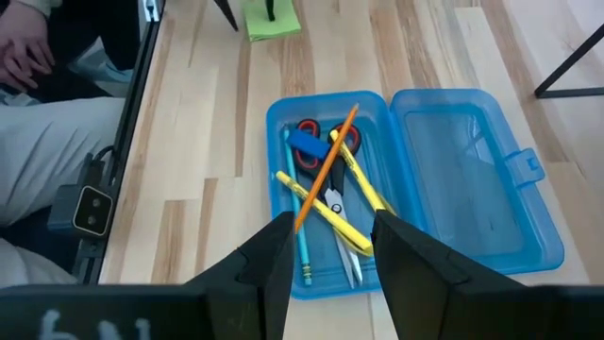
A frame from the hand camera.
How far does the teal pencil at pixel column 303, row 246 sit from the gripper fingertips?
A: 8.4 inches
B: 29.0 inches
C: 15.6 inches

A

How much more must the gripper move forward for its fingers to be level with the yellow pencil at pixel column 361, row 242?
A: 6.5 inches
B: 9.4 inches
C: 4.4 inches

A

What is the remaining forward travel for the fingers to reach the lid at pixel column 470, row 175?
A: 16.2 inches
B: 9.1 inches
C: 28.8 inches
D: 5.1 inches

B

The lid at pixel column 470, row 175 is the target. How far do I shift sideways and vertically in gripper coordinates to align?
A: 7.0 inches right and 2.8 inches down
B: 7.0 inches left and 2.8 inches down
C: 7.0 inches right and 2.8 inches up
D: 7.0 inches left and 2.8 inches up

A

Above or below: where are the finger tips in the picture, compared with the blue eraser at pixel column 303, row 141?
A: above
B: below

B

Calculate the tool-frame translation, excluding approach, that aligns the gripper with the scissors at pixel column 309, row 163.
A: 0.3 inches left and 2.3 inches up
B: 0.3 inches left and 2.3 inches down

B

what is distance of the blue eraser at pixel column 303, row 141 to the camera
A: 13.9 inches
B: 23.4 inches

A

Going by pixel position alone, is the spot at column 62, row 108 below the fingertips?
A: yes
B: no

B

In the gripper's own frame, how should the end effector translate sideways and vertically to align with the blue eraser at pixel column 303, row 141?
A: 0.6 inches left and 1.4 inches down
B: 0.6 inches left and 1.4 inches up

A

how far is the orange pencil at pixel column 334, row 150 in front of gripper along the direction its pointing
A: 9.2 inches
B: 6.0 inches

A

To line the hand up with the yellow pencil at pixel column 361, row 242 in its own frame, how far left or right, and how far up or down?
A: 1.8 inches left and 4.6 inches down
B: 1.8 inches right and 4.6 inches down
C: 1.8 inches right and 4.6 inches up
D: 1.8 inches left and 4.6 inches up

B

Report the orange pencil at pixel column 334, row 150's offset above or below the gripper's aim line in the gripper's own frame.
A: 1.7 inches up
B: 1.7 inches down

B

